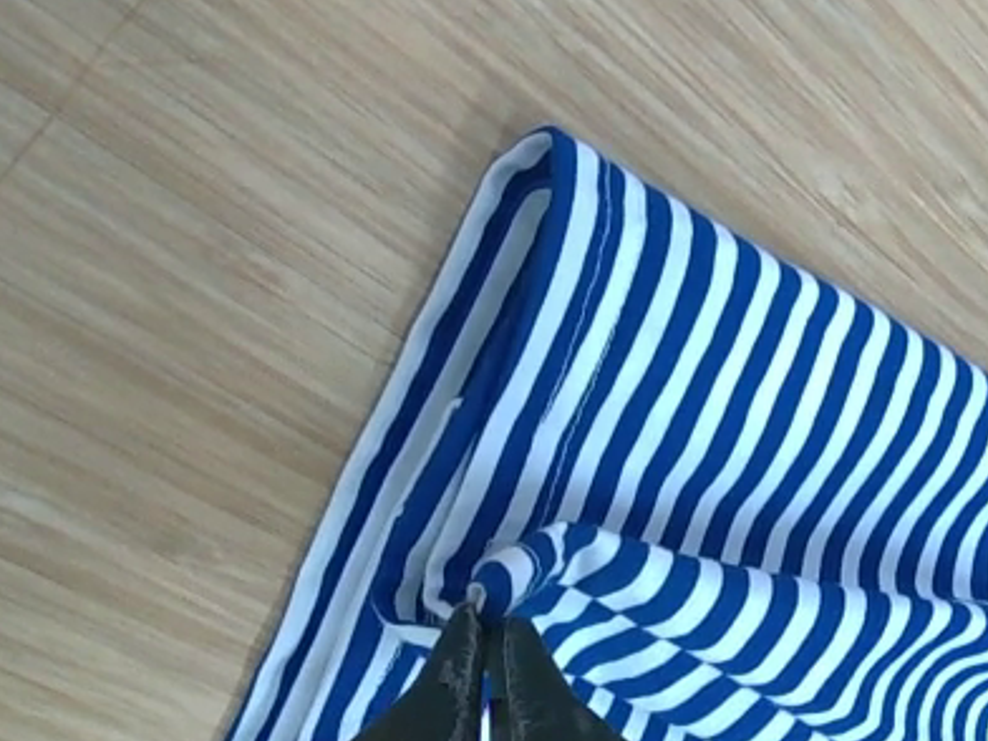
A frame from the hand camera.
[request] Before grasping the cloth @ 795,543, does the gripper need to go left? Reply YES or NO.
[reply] NO
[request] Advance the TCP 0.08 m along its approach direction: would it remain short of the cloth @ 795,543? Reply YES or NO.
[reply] NO
